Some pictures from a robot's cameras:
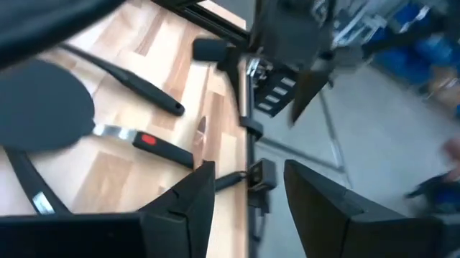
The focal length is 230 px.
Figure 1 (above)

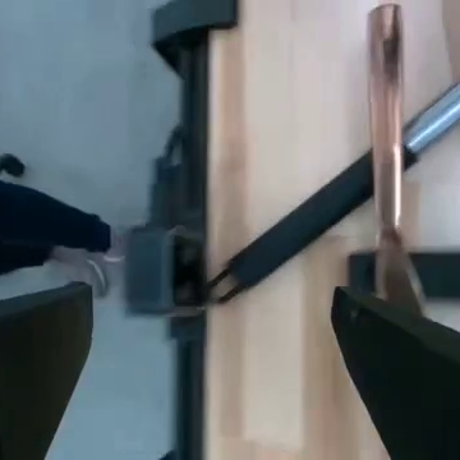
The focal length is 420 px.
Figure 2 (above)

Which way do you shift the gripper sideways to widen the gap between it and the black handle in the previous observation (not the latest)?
Right.
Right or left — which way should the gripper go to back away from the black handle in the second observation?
Left.
